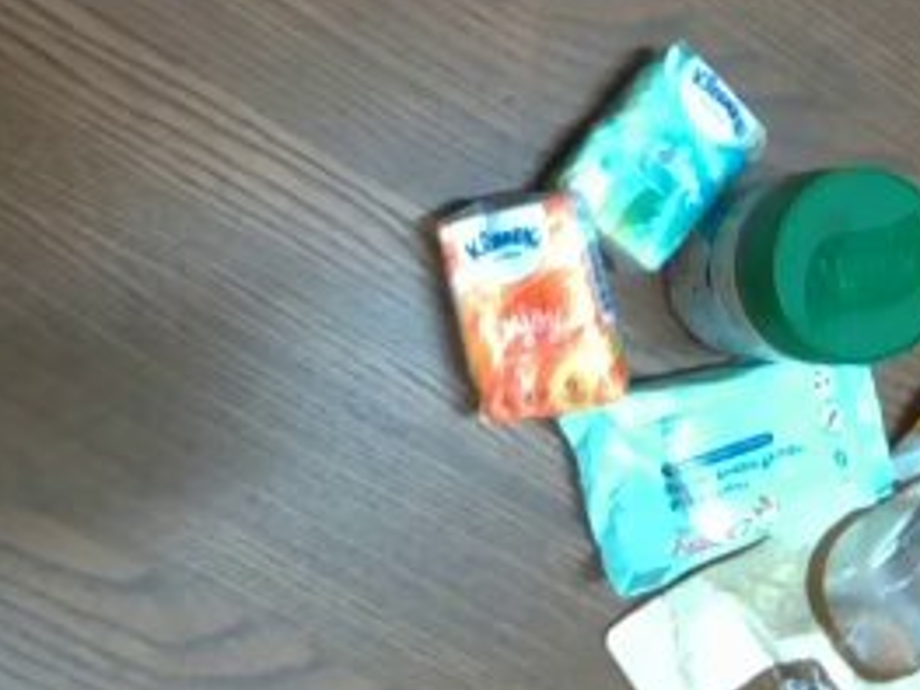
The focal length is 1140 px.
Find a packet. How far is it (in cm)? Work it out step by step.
Pixel: (739, 446)
Edges: (589, 510), (875, 396)
Size in the image = sqrt((875 - 589)^2 + (510 - 396)^2) = 308 px
True size: about 12.4 cm
Distance = focal length * true size / size in the image = 1140 * 12.4 / 308 = 45.9 cm
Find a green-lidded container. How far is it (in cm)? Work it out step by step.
Pixel: (809, 278)
Edges: (809, 176), (809, 359)
Size in the image = 359 - 176 = 183 px
True size: about 5.8 cm
Distance = focal length * true size / size in the image = 1140 * 5.8 / 183 = 36.1 cm
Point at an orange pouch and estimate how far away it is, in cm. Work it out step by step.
Pixel: (529, 285)
Edges: (509, 198), (558, 410)
Size in the image = sqrt((558 - 509)^2 + (410 - 198)^2) = 218 px
True size: about 7.8 cm
Distance = focal length * true size / size in the image = 1140 * 7.8 / 218 = 40.8 cm
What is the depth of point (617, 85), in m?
0.440
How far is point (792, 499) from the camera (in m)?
0.445
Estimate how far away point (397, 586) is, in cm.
42.4
